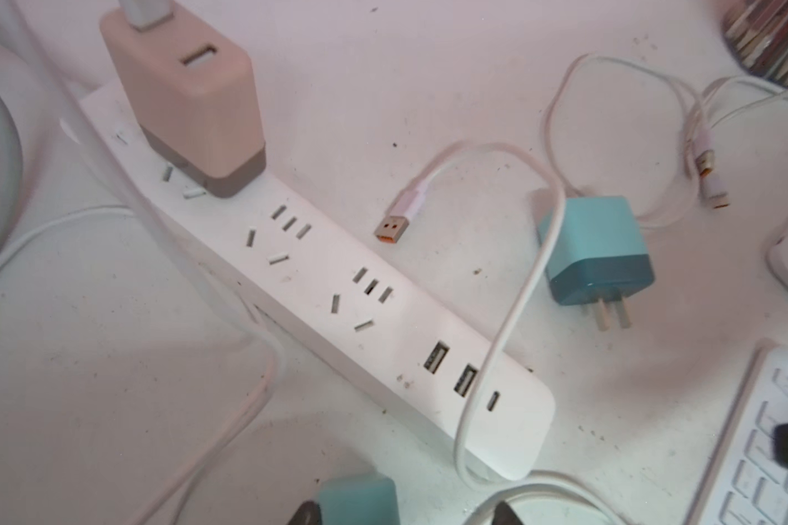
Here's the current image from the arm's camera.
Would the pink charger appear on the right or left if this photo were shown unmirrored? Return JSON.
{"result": "left"}

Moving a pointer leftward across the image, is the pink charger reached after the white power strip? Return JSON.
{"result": "yes"}

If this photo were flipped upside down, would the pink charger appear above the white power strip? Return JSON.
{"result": "no"}

